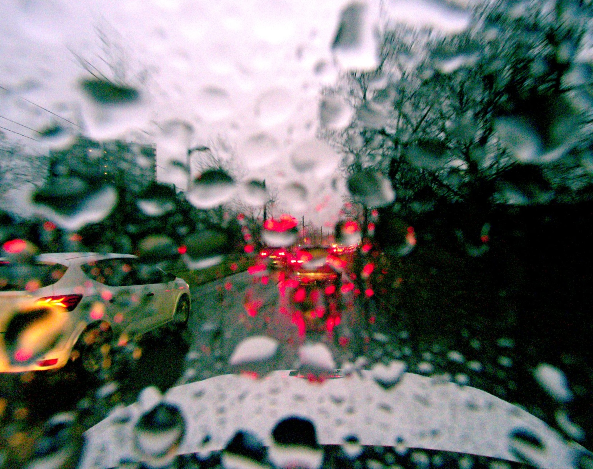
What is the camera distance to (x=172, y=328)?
594 cm

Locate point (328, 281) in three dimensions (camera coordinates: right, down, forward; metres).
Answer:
(1.08, 1.50, 10.47)

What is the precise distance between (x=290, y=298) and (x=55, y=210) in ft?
112

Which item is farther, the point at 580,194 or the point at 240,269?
the point at 240,269

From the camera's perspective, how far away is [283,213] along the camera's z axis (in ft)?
166

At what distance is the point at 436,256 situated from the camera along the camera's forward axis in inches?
448

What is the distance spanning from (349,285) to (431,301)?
146 inches

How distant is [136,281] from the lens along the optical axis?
496 cm

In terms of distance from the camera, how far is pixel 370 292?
10331mm

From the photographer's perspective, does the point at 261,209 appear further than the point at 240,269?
Yes

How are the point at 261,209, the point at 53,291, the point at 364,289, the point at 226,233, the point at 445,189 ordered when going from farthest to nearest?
the point at 261,209, the point at 226,233, the point at 445,189, the point at 364,289, the point at 53,291

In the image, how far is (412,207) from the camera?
28.7m

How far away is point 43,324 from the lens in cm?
329

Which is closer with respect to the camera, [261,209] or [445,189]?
[445,189]

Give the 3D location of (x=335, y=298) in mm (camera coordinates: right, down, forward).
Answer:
(1300, 1995, 10364)

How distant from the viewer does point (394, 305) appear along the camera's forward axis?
741cm

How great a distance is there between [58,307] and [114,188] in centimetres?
759

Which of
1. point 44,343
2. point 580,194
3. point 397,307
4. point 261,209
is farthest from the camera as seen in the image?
point 261,209

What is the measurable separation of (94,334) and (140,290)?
3.76ft

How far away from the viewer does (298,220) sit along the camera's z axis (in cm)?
1078

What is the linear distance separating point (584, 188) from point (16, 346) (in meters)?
11.0

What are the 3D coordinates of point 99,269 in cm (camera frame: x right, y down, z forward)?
(-255, 45, 440)

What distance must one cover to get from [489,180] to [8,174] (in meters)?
37.8
